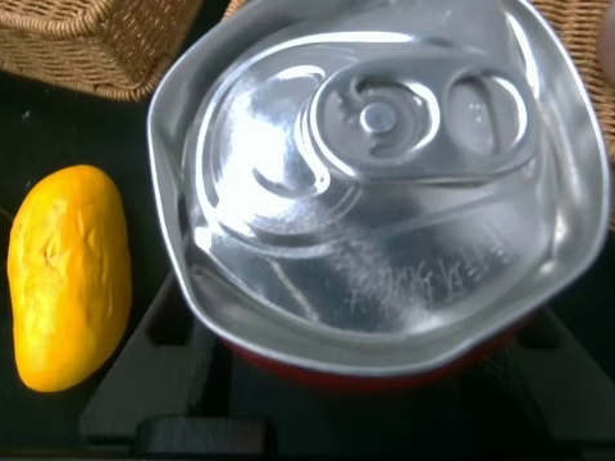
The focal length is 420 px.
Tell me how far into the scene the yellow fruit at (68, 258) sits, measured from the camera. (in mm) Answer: 205 millimeters
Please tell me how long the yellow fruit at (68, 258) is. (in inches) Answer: 4.3 inches
